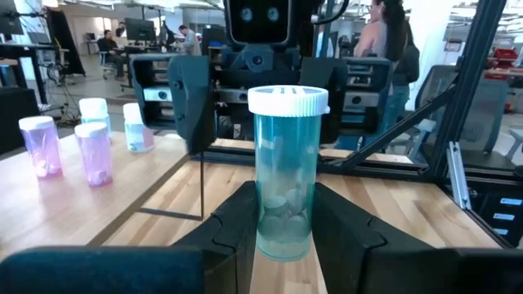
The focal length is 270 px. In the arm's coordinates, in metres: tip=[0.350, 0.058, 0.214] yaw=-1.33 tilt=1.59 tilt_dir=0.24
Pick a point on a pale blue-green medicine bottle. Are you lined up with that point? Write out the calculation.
Pale blue-green medicine bottle: at (283, 175)
Where the gripper would land if lowered straight down: below the image
Error right in the image ~ -0.004 m
Error up in the image ~ -0.015 m (measured parallel to the ground, though from here the point appears above the landing spot)
Image right, in the arm's axes = (cos(yaw), sin(yaw)) = (cos(-1.33), sin(-1.33)) = (0.238, -0.971)
Image up, in the arm's axes = (-sin(yaw), cos(yaw)) = (0.971, 0.238)
Move = error right * image right + error up * image up = -0.004 * (0.238, -0.971) + (-0.015) * (0.971, 0.238) = (-0.016, 0.000) m
Target = tip + move = (0.350, 0.058) + (-0.016, 0.000) = (0.334, 0.058) m
Length of the move = sqrt((-0.016)**2 + 0.000**2) = 0.016 m
Lined up (within 0.02 m)? 0.016 < 0.02, so yes
